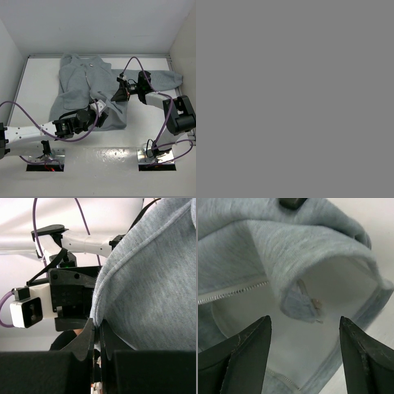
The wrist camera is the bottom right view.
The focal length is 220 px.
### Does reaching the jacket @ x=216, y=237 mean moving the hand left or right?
The answer is left.

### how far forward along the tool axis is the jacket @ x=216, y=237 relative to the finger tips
5 cm along the approach axis.

